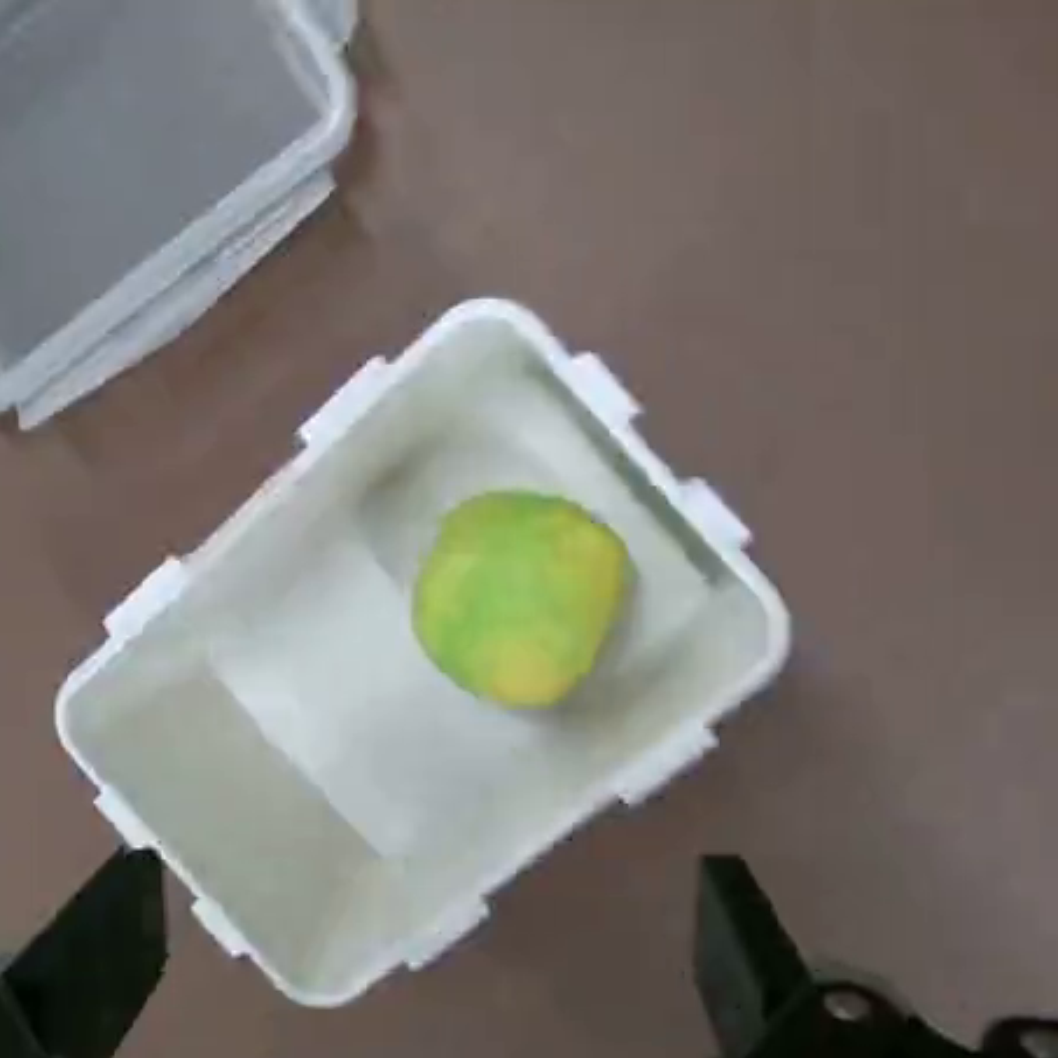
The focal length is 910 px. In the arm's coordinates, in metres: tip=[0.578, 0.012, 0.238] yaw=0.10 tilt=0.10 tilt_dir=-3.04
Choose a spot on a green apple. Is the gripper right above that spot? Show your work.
Green apple: at (521, 596)
Going straight down, the gripper lands at: (519, 649)
Offset right in the image ~ 0.001 m
Offset up in the image ~ 0.020 m
Image right, in the arm's axes = (cos(yaw), sin(yaw)) = (cos(0.10), sin(0.10)) = (0.995, 0.100)
Image up, in the arm's axes = (-sin(yaw), cos(yaw)) = (-0.100, 0.995)
Move = offset right * image right + offset up * image up = 0.001 * (0.995, 0.100) + 0.020 * (-0.100, 0.995) = (-0.001, 0.020) m
New position = tip + move = (0.578, 0.012) + (-0.001, 0.020) = (0.577, 0.032) m
Length of the move = sqrt((-0.001)**2 + 0.020**2) = 0.02002 m
Lined up (within 0.02 m)? 0.02002 >= 0.02, so no
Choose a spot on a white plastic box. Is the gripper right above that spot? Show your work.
White plastic box: at (286, 484)
Going straight down, the gripper lands at: (519, 649)
Offset right in the image ~ -0.072 m
Offset up in the image ~ 0.062 m
Image right, in the arm's axes = (cos(yaw), sin(yaw)) = (cos(0.10), sin(0.10)) = (0.995, 0.100)
Image up, in the arm's axes = (-sin(yaw), cos(yaw)) = (-0.100, 0.995)
Move = offset right * image right + offset up * image up = -0.072 * (0.995, 0.100) + 0.062 * (-0.100, 0.995) = (-0.078, 0.054) m
New position = tip + move = (0.578, 0.012) + (-0.078, 0.054) = (0.500, 0.066) m
Length of the move = sqrt((-0.078)**2 + 0.054**2) = 0.095 m
Lined up (within 0.02 m)? 0.095 >= 0.02, so no
